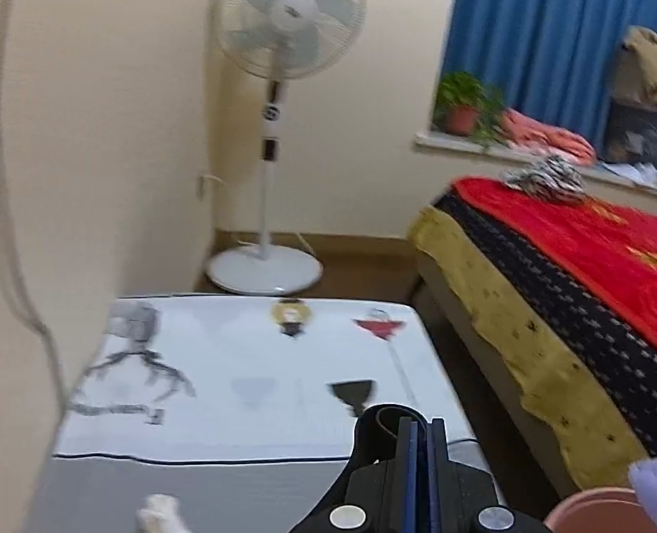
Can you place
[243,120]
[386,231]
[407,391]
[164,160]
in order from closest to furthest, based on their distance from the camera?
[407,391] → [164,160] → [243,120] → [386,231]

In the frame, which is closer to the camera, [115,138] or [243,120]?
[115,138]

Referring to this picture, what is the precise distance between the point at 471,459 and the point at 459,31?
218.6cm

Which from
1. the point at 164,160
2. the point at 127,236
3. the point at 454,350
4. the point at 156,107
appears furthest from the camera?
the point at 454,350

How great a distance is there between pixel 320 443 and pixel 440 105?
168.8 cm

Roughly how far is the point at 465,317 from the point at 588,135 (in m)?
1.951

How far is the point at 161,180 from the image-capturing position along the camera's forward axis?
89.0cm

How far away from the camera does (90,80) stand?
0.463m

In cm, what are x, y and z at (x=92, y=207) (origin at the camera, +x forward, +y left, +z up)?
(53.7, 32.4, 8.7)

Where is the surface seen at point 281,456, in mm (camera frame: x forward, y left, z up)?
(414, 53, -187)

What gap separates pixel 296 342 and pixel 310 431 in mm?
167

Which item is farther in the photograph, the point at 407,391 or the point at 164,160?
the point at 164,160

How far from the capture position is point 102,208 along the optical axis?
0.575m

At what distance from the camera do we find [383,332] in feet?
2.073

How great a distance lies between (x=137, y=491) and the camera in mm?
353

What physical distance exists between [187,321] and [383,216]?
1.219 m

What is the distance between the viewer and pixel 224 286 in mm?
1370

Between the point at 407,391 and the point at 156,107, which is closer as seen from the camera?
the point at 407,391

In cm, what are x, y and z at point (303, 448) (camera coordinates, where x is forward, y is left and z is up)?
(42.6, 3.1, -18.4)

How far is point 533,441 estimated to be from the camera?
2.161ft

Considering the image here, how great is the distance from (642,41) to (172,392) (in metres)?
2.677

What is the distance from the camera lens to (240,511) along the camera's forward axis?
0.349 metres

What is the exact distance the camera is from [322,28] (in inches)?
45.58
